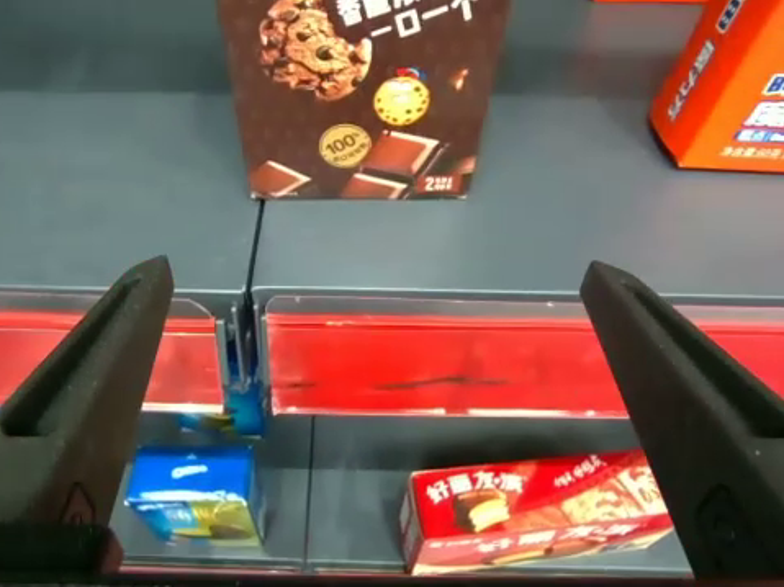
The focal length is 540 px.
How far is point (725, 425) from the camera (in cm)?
7.8
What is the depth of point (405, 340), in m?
0.191
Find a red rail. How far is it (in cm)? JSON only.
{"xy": [477, 362], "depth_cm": 19.4}
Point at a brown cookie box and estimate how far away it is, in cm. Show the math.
Position in the image: (354, 97)
Edge pixels: (234, 98), (488, 98)
Size in pixels = 488 − 234 = 254 px
True size ≈ 8.9 cm
Depth = focal length × true size ÷ size in pixels = 540 × 8.9 ÷ 254 = 18.9 cm
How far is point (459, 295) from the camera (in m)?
0.190
